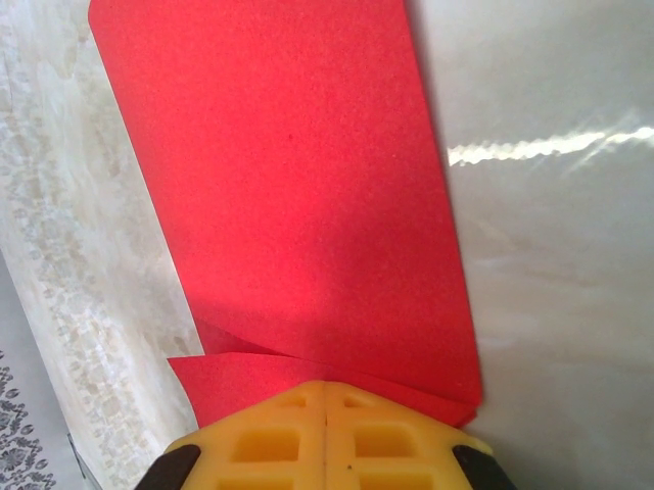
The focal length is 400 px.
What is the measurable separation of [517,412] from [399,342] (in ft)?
0.072

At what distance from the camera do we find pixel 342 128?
68mm

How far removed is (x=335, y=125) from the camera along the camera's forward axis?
6.9 centimetres

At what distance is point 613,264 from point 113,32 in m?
0.133

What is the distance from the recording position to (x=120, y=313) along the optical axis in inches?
7.72

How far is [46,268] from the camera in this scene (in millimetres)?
301

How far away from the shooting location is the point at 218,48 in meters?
0.085

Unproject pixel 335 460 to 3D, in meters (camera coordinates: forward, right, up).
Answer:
(0.059, 0.001, -0.031)

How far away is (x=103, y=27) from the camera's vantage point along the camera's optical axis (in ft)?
0.386

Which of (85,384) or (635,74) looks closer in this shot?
(635,74)

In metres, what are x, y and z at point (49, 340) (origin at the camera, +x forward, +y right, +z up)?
(0.411, -0.288, -0.094)

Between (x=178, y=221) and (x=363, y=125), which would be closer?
(x=363, y=125)

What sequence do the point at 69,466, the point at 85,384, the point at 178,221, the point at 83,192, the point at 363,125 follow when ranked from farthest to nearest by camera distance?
the point at 69,466 > the point at 85,384 > the point at 83,192 > the point at 178,221 > the point at 363,125

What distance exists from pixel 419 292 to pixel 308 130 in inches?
1.39

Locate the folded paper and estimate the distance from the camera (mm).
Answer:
(297, 195), 81 mm

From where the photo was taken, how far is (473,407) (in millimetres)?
66

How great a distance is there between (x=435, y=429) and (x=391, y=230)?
3.5cm

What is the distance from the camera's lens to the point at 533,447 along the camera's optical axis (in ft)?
0.201
